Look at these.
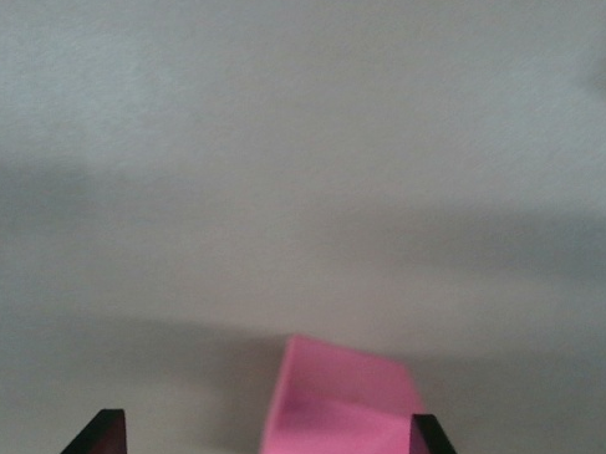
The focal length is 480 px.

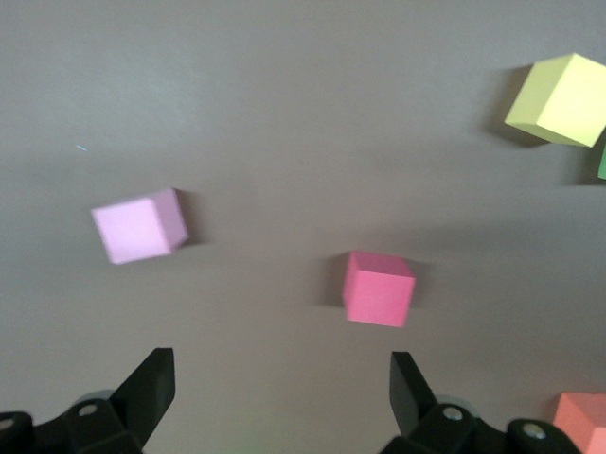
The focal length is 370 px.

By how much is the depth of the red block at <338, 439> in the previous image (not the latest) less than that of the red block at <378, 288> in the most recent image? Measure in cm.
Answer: 19.5
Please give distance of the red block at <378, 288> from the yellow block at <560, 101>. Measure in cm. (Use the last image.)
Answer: 24.0
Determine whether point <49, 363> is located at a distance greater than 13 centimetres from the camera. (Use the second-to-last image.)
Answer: yes
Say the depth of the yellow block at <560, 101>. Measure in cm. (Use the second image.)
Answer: 32.5
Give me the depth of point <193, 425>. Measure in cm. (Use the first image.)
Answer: 25.5
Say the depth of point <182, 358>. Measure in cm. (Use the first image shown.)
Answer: 25.0
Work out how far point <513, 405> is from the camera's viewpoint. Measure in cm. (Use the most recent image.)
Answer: 49.3
